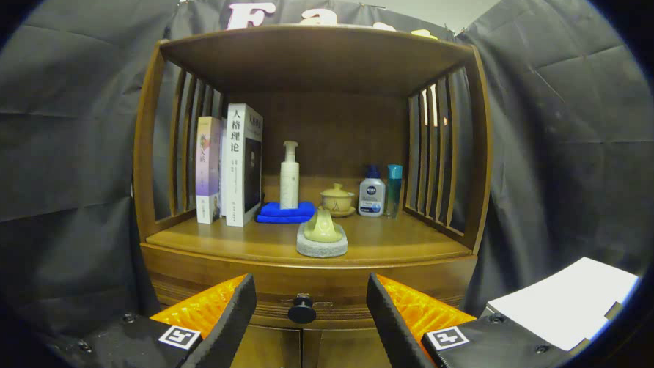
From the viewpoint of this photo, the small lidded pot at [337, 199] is 53.3 centimeters away.
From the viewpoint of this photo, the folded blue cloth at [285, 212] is 48.9 centimeters away.
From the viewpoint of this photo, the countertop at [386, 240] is 39.0 centimeters away.
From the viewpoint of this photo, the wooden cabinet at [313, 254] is 31.3 centimeters away.
